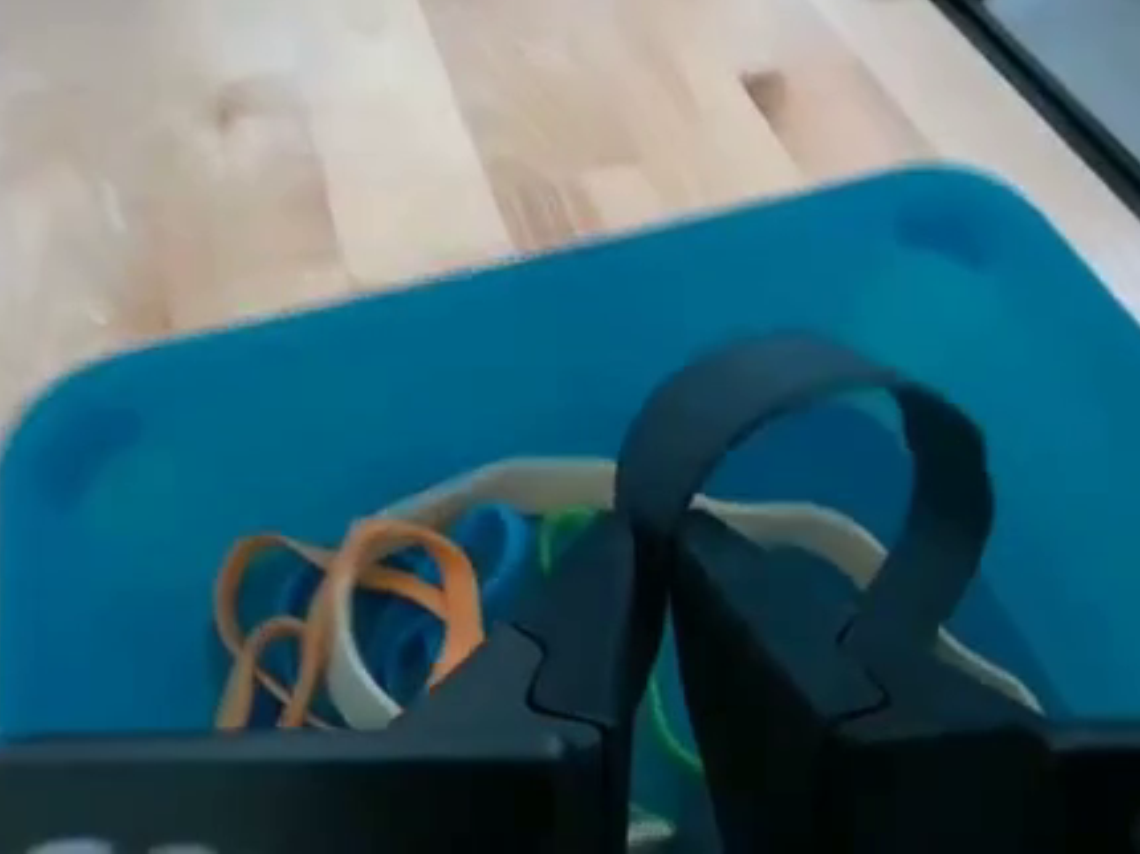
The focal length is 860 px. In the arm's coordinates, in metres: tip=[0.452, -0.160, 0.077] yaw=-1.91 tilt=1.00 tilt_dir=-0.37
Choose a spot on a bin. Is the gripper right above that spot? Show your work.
Bin: pixel (955, 271)
Where the gripper would land: (643, 535)
Offset right in the picture ≈ 0.070 m
Offset up in the picture ≈ 0.072 m
Picture right, in the arm's axes = (cos(yaw), sin(yaw)) = (cos(-1.91), sin(-1.91)) = (-0.333, -0.943)
Picture up, in the arm's axes = (-sin(yaw), cos(yaw)) = (0.943, -0.333)
Move = offset right × picture right + offset up × picture up = 0.070 × (-0.333, -0.943) + 0.072 × (0.943, -0.333) = (0.045, -0.090) m
New position = tip + move = (0.452, -0.160) + (0.045, -0.090) = (0.497, -0.250) m
Distance to move = √(0.045² + (-0.090)²) = 0.101 m
Lined up (within 0.02 m)? 0.101 ≥ 0.02, so no
